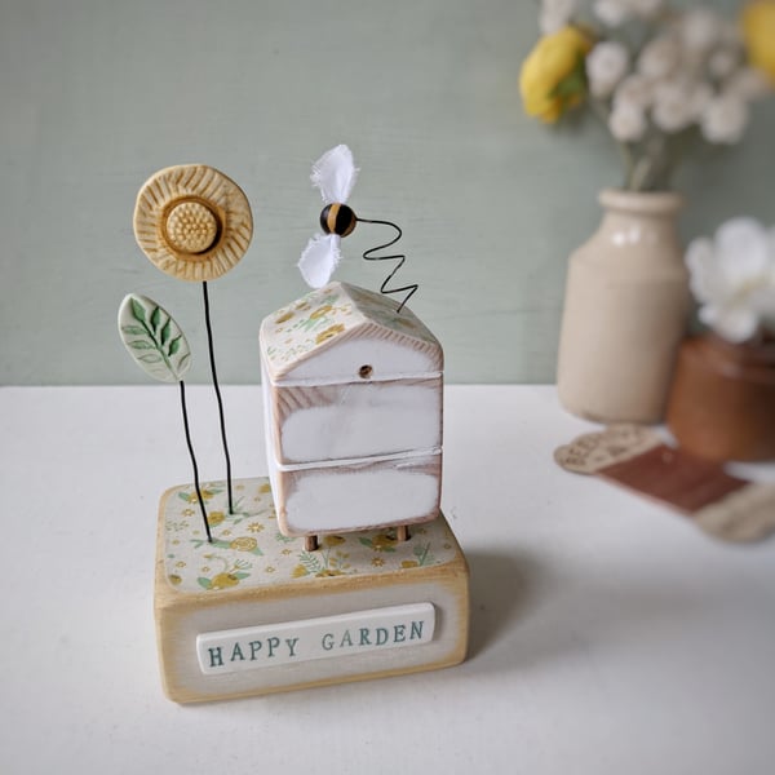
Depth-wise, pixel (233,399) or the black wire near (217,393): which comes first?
the black wire near (217,393)
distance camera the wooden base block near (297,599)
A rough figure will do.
13 inches
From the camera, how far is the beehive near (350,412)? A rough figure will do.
13 inches
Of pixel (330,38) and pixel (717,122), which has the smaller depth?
pixel (717,122)
